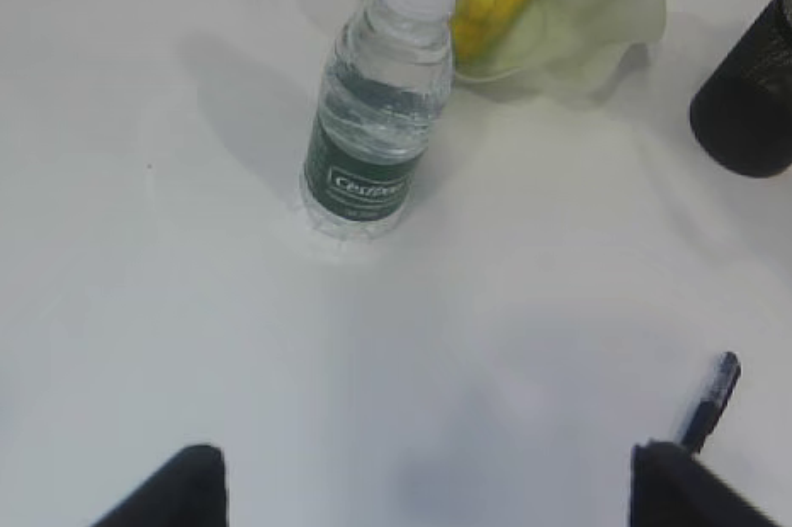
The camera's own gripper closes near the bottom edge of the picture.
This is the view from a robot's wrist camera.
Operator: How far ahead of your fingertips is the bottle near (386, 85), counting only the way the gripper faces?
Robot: Approx. 10.5 in.
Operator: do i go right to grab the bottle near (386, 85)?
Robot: Nope.
